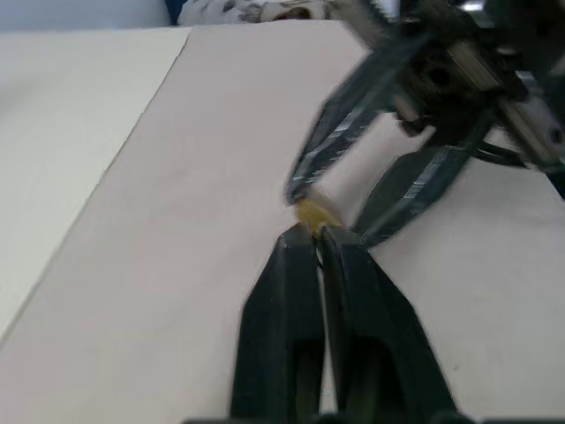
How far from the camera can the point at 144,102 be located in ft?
1.191

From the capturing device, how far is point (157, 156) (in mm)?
301

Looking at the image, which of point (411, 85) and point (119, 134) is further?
point (119, 134)

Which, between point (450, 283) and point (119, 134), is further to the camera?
point (119, 134)

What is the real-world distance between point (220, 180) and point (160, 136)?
9.1 cm

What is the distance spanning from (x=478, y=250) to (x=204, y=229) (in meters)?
0.180

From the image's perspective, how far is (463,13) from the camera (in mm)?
115

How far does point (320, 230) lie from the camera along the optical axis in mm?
91

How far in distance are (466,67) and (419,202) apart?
0.058 m

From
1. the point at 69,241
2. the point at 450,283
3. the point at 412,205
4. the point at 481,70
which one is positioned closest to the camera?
the point at 412,205

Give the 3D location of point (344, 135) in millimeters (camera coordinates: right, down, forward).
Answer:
(18, -23, 102)

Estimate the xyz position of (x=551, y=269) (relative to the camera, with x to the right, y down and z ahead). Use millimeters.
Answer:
(158, 33, 203)

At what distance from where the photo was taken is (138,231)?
0.245 metres

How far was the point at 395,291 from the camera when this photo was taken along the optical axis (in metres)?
0.069

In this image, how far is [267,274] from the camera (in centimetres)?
7.5

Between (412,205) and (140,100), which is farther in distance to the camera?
(140,100)

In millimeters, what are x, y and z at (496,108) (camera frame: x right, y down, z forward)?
(78, -38, 126)

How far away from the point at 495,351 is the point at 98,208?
27.3 centimetres

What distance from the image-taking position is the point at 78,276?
223 millimetres

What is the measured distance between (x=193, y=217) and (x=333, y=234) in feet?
0.600

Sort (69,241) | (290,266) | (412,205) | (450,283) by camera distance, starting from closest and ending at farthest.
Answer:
(290,266)
(412,205)
(450,283)
(69,241)

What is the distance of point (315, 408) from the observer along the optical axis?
2.56 inches

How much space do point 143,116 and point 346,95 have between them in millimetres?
296
